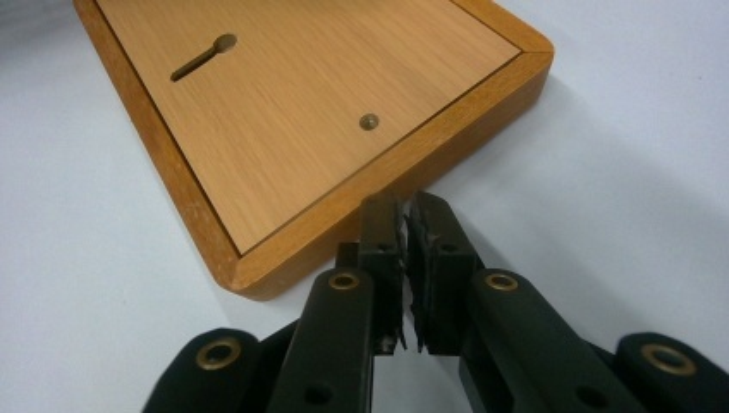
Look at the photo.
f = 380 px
What's the camera's distance to the spot at (492, 214), in centimetres?
11.8 centimetres
Which one is closer up, the spot at (721, 215) or the spot at (226, 69)?
the spot at (721, 215)
Has the spot at (373, 107) got more than 9 centimetres of space between it and the camera?
yes
Would the spot at (652, 191) be farther from the viewpoint than the spot at (26, 255)?
no
From this vantage point, how far off is the spot at (360, 83), in centimetres?
12.3 centimetres
